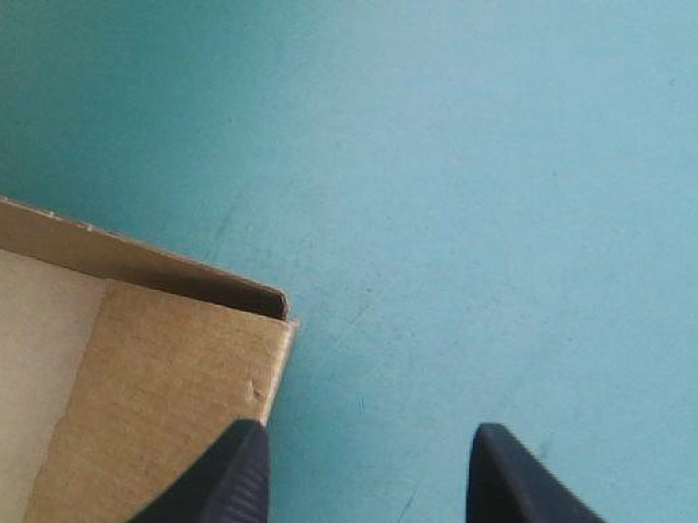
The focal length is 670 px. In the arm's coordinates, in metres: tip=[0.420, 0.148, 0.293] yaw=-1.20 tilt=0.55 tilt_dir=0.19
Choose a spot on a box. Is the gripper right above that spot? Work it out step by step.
Box: pixel (96, 355)
Going straight down, the gripper lands at: (314, 435)
Gap right in the image: about -0.099 m
Gap up in the image: about 0.034 m
Image right, in the arm's axes = (cos(yaw), sin(yaw)) = (cos(-1.20), sin(-1.20)) = (0.362, -0.932)
Image up, in the arm's axes = (-sin(yaw), cos(yaw)) = (0.932, 0.362)
Move = gap right * image right + gap up * image up = -0.099 * (0.362, -0.932) + 0.034 * (0.932, 0.362) = (-0.004, 0.105) m
Target = tip + move = (0.420, 0.148) + (-0.004, 0.105) = (0.416, 0.253) m
Distance to move = sqrt((-0.004)^2 + 0.105^2) = 0.105 m
Lined up (within 0.02 m)? 0.105 >= 0.02, so no
